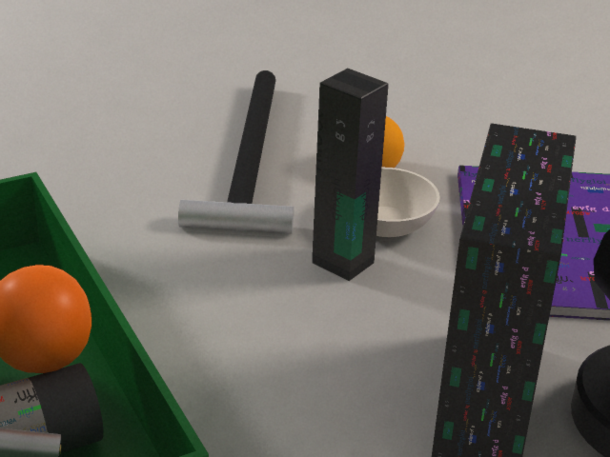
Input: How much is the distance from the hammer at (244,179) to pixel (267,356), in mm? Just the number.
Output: 247
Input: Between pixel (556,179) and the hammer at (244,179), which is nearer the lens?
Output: pixel (556,179)
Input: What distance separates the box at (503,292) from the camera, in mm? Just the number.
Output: 743
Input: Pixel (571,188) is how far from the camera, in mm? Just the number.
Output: 1162
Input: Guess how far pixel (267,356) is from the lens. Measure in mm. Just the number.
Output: 943
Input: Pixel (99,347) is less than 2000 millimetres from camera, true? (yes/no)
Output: Yes
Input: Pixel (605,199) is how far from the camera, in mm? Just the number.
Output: 1147
